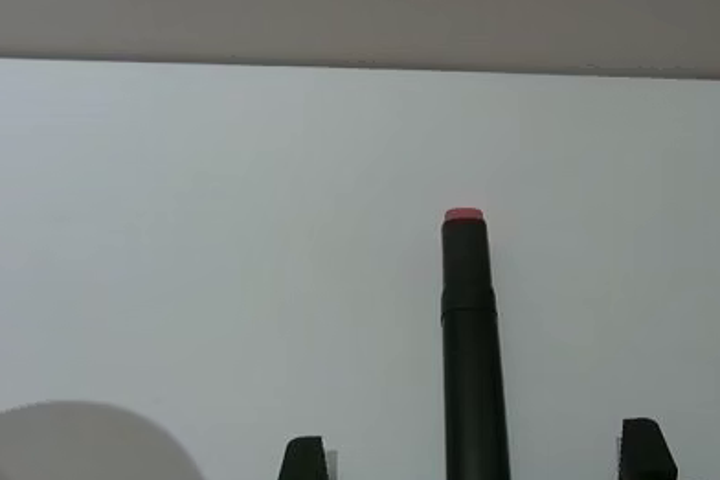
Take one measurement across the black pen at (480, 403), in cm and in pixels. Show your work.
Real size: about 1.5 cm
Opposite edges: (444, 405), (503, 403)
Size in the image = sqrt((503 - 444)^2 + (405 - 403)^2) = 59 px
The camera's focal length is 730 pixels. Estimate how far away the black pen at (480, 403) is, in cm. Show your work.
Depth = focal length * real size / size in the image = 730 * 1.5 / 59 = 18.6 cm
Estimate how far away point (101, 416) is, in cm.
19.5
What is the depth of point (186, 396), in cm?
19.9
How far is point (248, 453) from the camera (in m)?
0.190
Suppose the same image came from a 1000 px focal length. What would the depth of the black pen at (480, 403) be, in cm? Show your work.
Depth = focal length * real size / size in the image = 1000 * 1.5 / 59 = 25.4 cm
